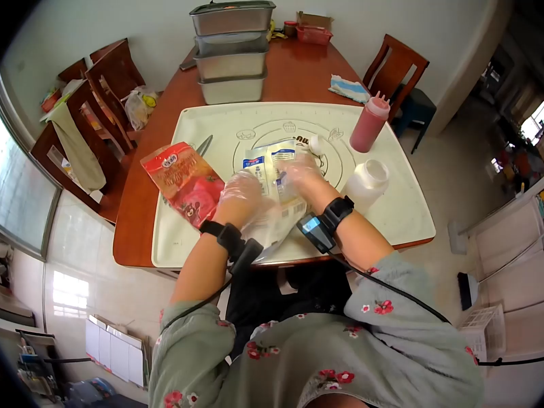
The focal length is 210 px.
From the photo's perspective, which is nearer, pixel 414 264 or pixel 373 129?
pixel 373 129

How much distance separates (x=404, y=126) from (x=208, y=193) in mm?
1790

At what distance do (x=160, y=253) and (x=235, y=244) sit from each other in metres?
0.199

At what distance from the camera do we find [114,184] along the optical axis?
2.806 feet

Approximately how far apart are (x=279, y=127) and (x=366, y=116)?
244 millimetres

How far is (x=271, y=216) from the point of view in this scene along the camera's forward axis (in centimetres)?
42.9

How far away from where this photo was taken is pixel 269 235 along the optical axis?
40.2cm

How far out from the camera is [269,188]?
46.2cm

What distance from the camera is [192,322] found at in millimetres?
213

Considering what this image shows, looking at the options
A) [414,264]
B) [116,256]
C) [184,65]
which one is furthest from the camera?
[414,264]

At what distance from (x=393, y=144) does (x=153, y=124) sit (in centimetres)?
78.3

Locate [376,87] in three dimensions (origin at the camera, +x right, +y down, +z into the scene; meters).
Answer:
(0.760, -0.873, 1.230)

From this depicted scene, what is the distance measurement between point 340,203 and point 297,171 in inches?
4.07

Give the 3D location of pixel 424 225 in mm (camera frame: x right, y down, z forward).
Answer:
(400, 57, 442)

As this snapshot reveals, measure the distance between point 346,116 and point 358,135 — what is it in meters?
0.141

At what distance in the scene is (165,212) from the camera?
433 mm

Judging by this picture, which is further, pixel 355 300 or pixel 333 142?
pixel 333 142

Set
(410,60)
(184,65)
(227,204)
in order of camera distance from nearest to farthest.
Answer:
1. (227,204)
2. (184,65)
3. (410,60)

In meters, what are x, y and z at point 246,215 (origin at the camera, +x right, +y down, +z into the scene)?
(-0.041, 0.018, 0.335)

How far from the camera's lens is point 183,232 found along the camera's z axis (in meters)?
0.417

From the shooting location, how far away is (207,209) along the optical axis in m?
0.394

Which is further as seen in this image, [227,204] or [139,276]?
[139,276]

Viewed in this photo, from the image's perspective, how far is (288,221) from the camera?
39.8 centimetres
